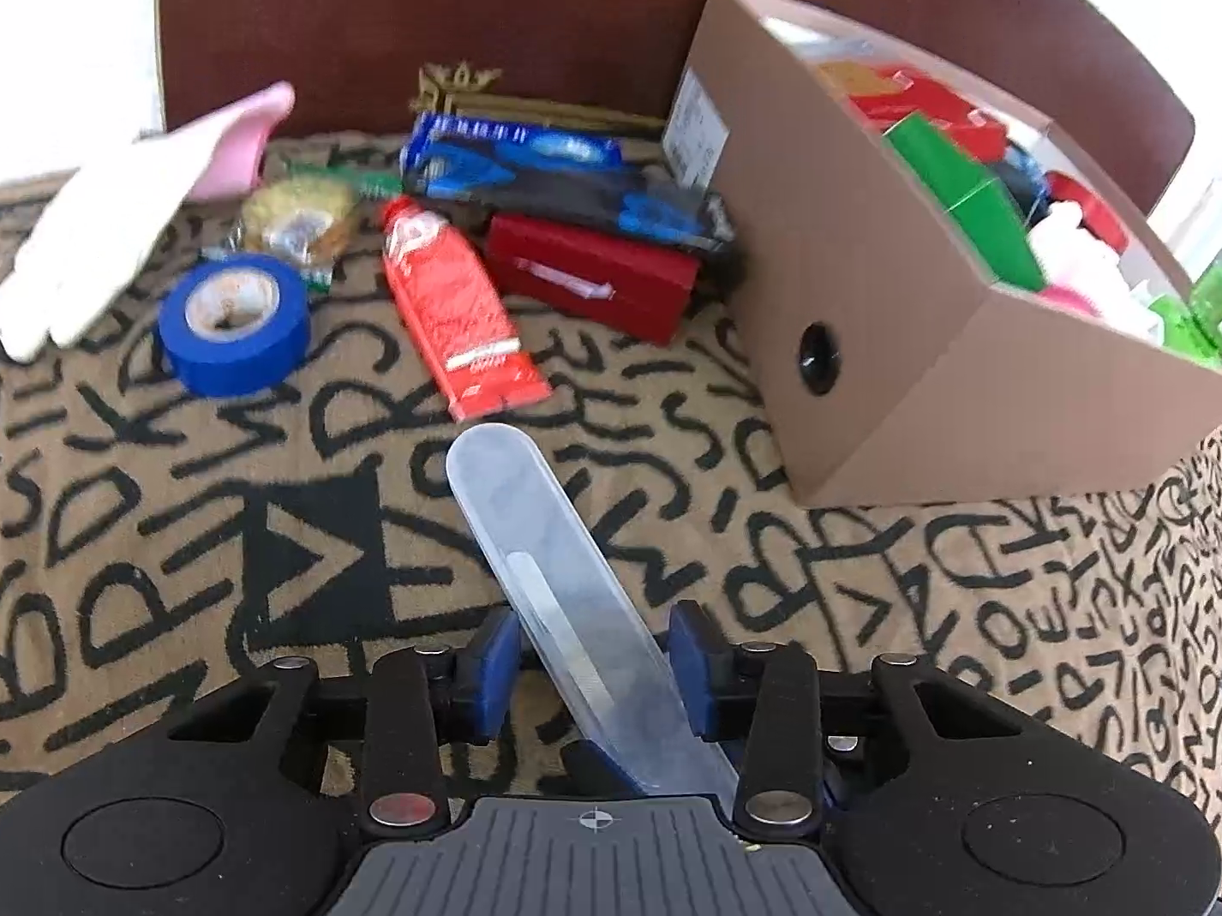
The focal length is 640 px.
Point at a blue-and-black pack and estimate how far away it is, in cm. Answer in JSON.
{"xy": [556, 178], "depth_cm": 24.7}
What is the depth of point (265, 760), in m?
0.065
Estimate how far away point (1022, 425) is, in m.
0.199
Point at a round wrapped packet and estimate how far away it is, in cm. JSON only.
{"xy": [299, 217], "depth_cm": 22.8}
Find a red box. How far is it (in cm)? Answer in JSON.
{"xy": [595, 278], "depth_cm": 24.2}
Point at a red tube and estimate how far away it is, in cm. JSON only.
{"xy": [457, 307], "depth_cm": 22.9}
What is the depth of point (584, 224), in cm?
23.6
